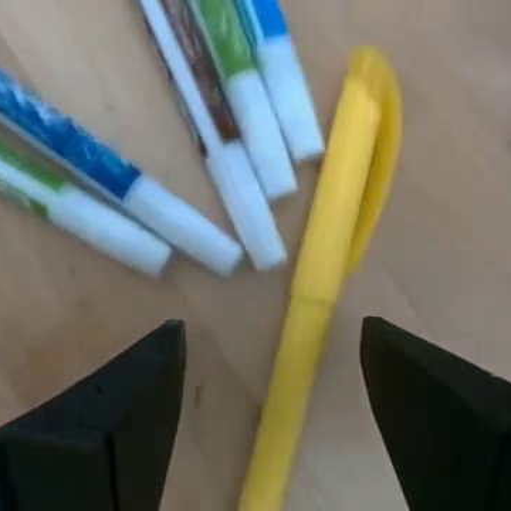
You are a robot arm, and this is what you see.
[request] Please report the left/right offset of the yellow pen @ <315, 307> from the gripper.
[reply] 10 mm right
